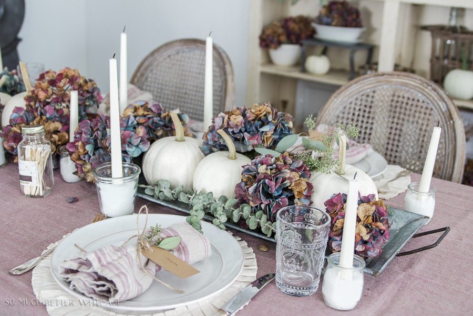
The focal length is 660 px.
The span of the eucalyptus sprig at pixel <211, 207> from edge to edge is 6.4 centimeters.
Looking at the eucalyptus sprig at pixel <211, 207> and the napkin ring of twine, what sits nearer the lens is the napkin ring of twine.
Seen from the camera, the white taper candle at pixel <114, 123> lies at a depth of 105.4 centimeters.
